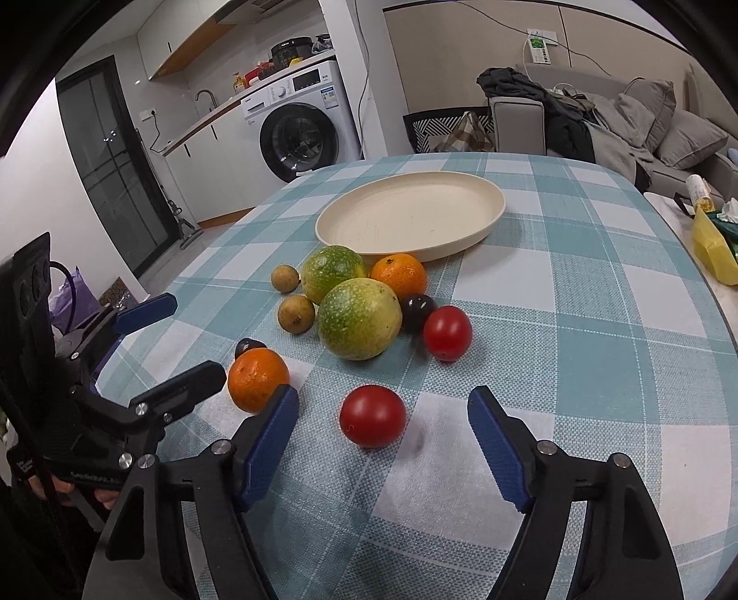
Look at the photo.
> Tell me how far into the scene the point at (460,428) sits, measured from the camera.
Depth: 13.5 cm.
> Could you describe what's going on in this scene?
Dark gripper jaws reach over a table with a blue and white checked cloth, where small round fruits and an empty cream plate are laid out. Another dark gripper-like device is at the left. Behind the table are a washing machine under a counter and a grey sofa with clothes and cushions on it.
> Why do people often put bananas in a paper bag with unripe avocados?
Bananas give off ethylene gas, which helps the avocados ripen faster.
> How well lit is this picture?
Fairly bright and even.
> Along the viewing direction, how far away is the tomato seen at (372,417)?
I'd estimate 12.1 cm.
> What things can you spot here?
I can see red tomatoes, orange citrus fruits, green speckled fruits, small brown and dark round fruits, a cream plate, a checked tablecloth, a washing machine, a sofa and dark gripper parts.
